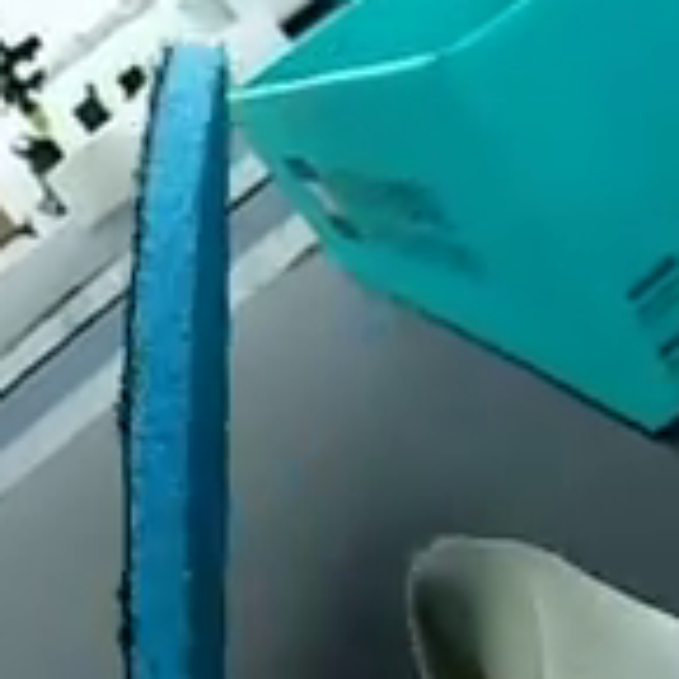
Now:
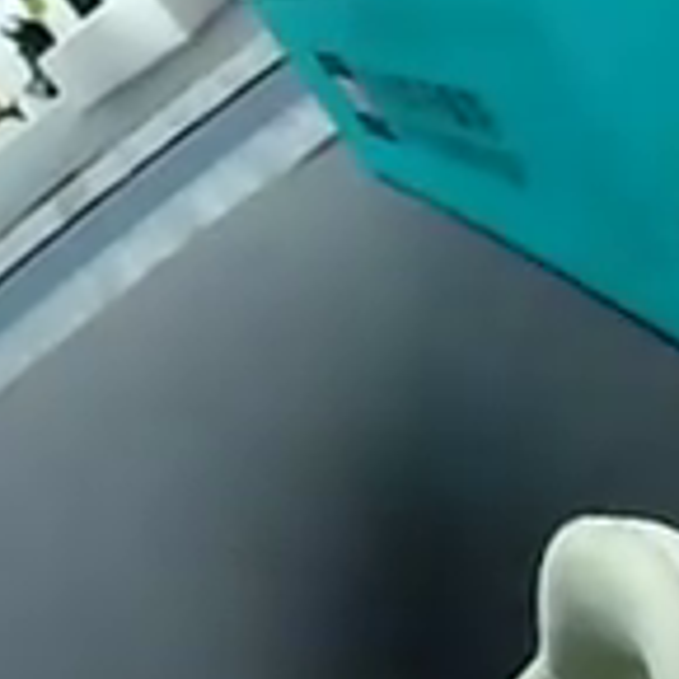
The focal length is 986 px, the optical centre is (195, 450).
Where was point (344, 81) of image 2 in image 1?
[312, 185]
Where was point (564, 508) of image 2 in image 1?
hidden
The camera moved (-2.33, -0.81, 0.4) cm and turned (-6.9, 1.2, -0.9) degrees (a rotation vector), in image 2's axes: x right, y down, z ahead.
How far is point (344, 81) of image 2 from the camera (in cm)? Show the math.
Same point in image 1: (312, 185)
Lens distortion: too large to triangulate
Depth by eye ≈ 48.9 cm
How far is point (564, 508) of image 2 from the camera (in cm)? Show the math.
Same point in image 1: hidden, so can't triangulate
Depth by eye ≈ 28.9 cm
